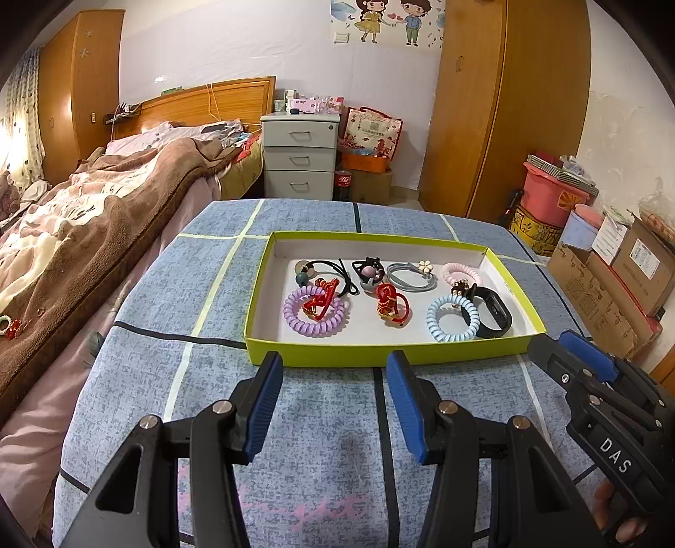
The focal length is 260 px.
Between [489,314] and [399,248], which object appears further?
[399,248]

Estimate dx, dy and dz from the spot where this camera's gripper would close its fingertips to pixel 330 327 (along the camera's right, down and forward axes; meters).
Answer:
(-0.002, -0.004, 0.084)

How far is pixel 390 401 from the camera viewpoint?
177 mm

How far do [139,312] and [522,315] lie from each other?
406 millimetres

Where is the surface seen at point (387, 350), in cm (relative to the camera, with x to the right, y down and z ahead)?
(3.8, 4.2, 17.7)

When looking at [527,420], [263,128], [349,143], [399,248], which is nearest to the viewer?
[527,420]

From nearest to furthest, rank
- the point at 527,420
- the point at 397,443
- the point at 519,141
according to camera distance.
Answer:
the point at 527,420 < the point at 397,443 < the point at 519,141

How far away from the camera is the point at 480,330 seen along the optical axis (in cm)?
21.7

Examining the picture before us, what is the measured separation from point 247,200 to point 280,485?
40.9cm

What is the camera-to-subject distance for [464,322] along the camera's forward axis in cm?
23.7

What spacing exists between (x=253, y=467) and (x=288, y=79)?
6.131 ft

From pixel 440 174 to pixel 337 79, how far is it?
898mm

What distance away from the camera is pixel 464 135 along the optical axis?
958 mm

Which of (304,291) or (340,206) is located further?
(340,206)

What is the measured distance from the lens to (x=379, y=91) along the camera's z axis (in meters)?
1.295

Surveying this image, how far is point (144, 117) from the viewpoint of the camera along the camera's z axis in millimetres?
1236

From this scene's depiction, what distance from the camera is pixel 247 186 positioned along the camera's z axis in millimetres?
1119

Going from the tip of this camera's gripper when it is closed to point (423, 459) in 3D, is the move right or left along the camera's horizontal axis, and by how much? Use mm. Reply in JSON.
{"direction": "right", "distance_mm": 27}

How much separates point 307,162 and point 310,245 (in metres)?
1.131

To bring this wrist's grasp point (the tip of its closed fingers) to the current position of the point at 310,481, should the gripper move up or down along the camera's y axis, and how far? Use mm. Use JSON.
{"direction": "down", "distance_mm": 85}

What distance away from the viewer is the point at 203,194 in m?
0.691

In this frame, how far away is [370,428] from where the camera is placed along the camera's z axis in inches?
6.30

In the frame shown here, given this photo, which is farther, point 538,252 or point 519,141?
point 538,252

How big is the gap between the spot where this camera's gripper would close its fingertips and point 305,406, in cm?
6.5

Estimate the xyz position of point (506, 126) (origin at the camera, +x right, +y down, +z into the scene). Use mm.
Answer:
(702, -664, 720)

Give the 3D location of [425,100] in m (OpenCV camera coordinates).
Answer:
(0.608, -1.256, 1.300)

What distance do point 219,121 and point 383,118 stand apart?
41.79 inches
